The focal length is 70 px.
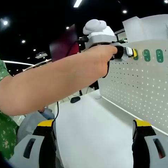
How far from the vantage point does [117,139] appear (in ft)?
0.734

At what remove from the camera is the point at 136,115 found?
296mm

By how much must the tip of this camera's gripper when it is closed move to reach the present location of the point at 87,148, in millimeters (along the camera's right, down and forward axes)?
(-26, 211, 103)

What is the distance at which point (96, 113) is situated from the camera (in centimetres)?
44.1

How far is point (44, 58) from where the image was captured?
5050 mm

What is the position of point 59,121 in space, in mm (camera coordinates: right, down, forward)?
(-176, 251, 439)

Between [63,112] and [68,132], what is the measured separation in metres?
0.211

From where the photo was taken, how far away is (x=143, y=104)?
9.39 inches

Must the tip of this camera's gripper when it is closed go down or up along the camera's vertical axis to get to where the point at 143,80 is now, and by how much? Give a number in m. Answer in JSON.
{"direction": "up", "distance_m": 0.075}

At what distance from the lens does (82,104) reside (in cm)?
58.9

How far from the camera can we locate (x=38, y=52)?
3.887m

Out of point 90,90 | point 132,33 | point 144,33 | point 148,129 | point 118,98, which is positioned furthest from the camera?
point 90,90

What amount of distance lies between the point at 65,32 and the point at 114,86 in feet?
2.572

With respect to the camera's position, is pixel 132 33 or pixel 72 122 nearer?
pixel 72 122

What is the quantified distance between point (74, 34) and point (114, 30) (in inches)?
140.51

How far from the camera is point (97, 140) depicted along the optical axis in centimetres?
25.1

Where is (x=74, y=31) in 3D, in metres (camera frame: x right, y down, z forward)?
(-0.114, -0.536, 0.614)

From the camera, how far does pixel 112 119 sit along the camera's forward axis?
34.9cm

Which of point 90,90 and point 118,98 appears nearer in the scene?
point 118,98

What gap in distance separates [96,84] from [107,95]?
2288 millimetres

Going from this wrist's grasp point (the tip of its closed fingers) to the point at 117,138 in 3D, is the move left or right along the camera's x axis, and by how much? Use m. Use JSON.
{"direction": "right", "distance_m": 0.106}

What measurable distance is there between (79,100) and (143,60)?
0.589m

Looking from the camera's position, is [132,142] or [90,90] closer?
[132,142]

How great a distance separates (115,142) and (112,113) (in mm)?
200

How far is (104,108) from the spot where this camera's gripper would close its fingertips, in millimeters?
380

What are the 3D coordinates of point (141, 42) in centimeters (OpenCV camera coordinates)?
(19.7, -15.5, 17.2)

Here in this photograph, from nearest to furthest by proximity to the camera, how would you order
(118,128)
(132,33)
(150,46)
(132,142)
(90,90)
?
1. (150,46)
2. (132,142)
3. (118,128)
4. (132,33)
5. (90,90)
